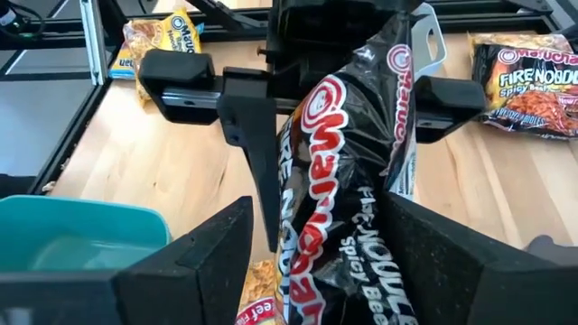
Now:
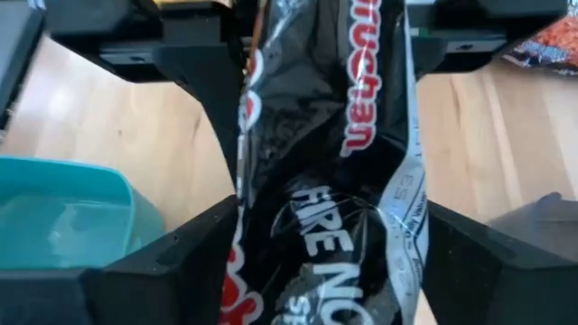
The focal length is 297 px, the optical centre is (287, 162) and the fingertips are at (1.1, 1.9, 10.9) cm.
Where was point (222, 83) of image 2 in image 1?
[264, 126]
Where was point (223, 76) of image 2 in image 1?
[265, 120]
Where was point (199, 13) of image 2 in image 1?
[252, 77]
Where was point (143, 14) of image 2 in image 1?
[206, 74]
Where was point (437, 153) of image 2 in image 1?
[439, 206]
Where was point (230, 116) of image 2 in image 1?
[271, 154]
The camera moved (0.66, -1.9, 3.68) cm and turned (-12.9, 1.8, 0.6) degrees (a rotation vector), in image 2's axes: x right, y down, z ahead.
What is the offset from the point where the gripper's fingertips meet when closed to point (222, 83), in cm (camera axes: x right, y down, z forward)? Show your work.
Match in image 1: (264, 126)
Lens distortion: small
Corrected for the turn = (264, 126) rotated by (12.9, -1.8, -0.6) degrees = (252, 55)
Parallax in x = 252 - 222 = 30 px
Pixels from centre = 252 - 287 = -35 px
Depth = (focal length × move right - pixels from centre × move ahead) / parallax = (297 × 0.66 - (-35) × 3.68) / 30 = (196.02 - (-128.8)) / 30 = 324.82 / 30 = 10.8 cm
Right of the camera = (x - centre x) × depth / focal length = (222 - 287) × 10.8 / 297 = -2.4 cm
Down from the camera = (y - centre y) × depth / focal length = (83 - 162) × 10.8 / 297 = -2.9 cm
From the fingertips = (right, down, depth) - fingertips = (-2.4, -2.9, 10.8) - (1.1, 1.9, 10.9) = (-3.5, -4.8, -0.1) cm
If I closed now, would that point be between the fingertips? no
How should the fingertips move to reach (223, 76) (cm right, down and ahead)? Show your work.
Match in image 1: (265, 120)
Lens distortion: small
Corrected for the turn = (265, 120) rotated by (12.9, -1.8, -0.6) degrees = (253, 48)
Parallax in x = 253 - 223 = 30 px
Pixels from centre = 253 - 287 = -34 px
Depth = (focal length × move right - pixels from centre × move ahead) / parallax = (297 × 0.66 - (-34) × 3.68) / 30 = (196.02 - (-125.12)) / 30 = 321.14 / 30 = 10.7 cm
Right of the camera = (x - centre x) × depth / focal length = (223 - 287) × 10.7 / 297 = -2.3 cm
Down from the camera = (y - centre y) × depth / focal length = (76 - 162) × 10.7 / 297 = -3.1 cm
From the fingertips = (right, down, depth) - fingertips = (-2.3, -3.1, 10.7) - (1.1, 1.9, 10.9) = (-3.4, -5.0, -0.2) cm
If I closed now, would that point be between the fingertips? no
